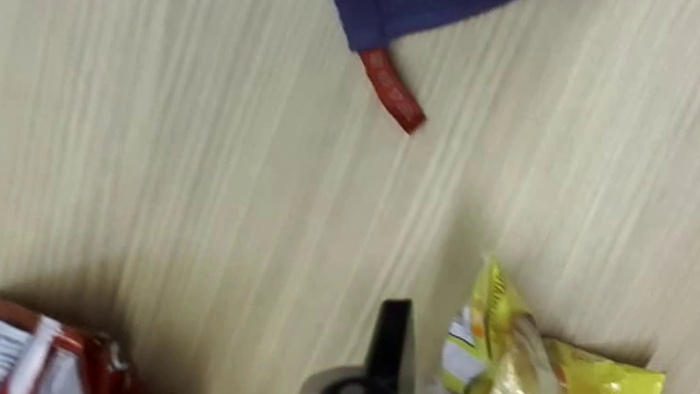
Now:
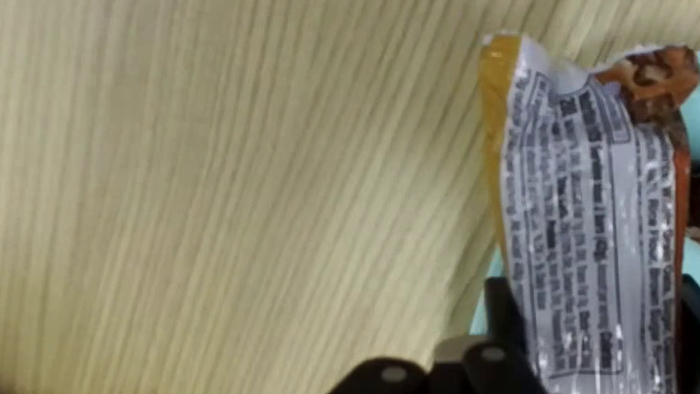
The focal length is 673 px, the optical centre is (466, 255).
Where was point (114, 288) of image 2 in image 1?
[652, 262]
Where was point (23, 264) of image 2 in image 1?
[599, 243]
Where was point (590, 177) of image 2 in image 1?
out of view
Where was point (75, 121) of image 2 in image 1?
[664, 152]
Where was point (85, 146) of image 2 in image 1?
[665, 168]
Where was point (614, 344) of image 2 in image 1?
out of view
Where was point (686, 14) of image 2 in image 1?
out of view
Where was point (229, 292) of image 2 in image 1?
out of view
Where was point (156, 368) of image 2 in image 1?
[662, 318]
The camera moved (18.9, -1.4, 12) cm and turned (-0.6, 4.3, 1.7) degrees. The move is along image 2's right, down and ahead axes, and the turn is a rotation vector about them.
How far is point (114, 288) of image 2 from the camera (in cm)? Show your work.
In image 1: (652, 262)
Lens distortion: small
Without the rotation = (652, 262) rotated by (0.6, -4.3, -1.7) degrees = (599, 250)
Disparity in x = 599 - 114 = 485 px
Pixels from centre = 599 - 466 = 133 px
Depth = (focal length * move right - pixels from centre * move ahead) / disparity = (673 * 18.9 - 133 * 12) / 485 = (12719.7 - 1596) / 485 = 11123.7 / 485 = 22.9 cm
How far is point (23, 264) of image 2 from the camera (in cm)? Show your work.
In image 1: (599, 243)
Lens distortion: small
Without the rotation = (599, 243) rotated by (0.6, -4.3, -1.7) degrees = (547, 233)
Disparity in x = 547 - 23 = 524 px
Pixels from centre = 547 - 466 = 81 px
Depth = (focal length * move right - pixels from centre * move ahead) / disparity = (673 * 18.9 - 81 * 12) / 524 = (12719.7 - 972) / 524 = 11747.7 / 524 = 22.4 cm
